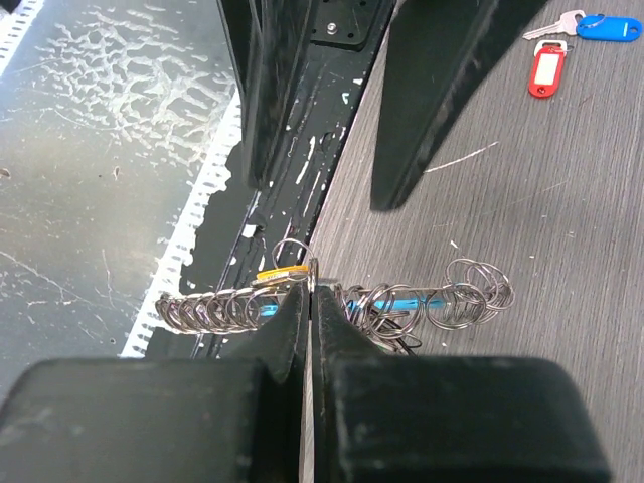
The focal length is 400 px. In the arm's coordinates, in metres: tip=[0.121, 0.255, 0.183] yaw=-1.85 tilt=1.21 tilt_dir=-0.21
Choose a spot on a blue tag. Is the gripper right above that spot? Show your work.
Blue tag: at (594, 27)
Spot straight below the gripper: (352, 338)
Offset right in the image ≈ 0.218 m
Offset up in the image ≈ 0.256 m
Image right, in the arm's axes = (cos(yaw), sin(yaw)) = (cos(-1.85), sin(-1.85)) = (-0.276, -0.961)
Image up, in the arm's axes = (-sin(yaw), cos(yaw)) = (0.961, -0.276)
Move = offset right × image right + offset up × image up = 0.218 × (-0.276, -0.961) + 0.256 × (0.961, -0.276) = (0.186, -0.280) m
Target = tip + move = (0.121, 0.255) + (0.186, -0.280) = (0.307, -0.025) m
Distance to move = √(0.186² + (-0.280)²) = 0.336 m
Lined up (within 0.02 m)? 0.336 ≥ 0.02, so no
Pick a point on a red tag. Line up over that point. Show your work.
Red tag: at (548, 60)
Spot straight below the gripper: (352, 338)
Offset right in the image ≈ 0.177 m
Offset up in the image ≈ 0.228 m
Image right, in the arm's axes = (cos(yaw), sin(yaw)) = (cos(-1.85), sin(-1.85)) = (-0.276, -0.961)
Image up, in the arm's axes = (-sin(yaw), cos(yaw)) = (0.961, -0.276)
Move = offset right × image right + offset up × image up = 0.177 × (-0.276, -0.961) + 0.228 × (0.961, -0.276) = (0.170, -0.233) m
Target = tip + move = (0.121, 0.255) + (0.170, -0.233) = (0.291, 0.022) m
Distance to move = √(0.170² + (-0.233)²) = 0.288 m
Lined up before the move (within 0.02 m)? 0.288 ≥ 0.02, so no
